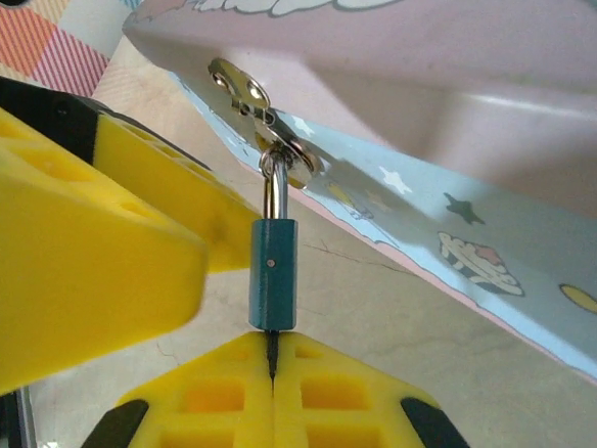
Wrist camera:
How far ahead, along the approach direction, is the shackle at (x=273, y=185) from the gripper fingers?
about 0.8 in

Fingertips to the key at (x=271, y=351), what's the distance?
about 0.6 in

Determine, in the wrist camera frame, whether the TCP must shift up or down to point straight at the shackle at (x=273, y=185).
up

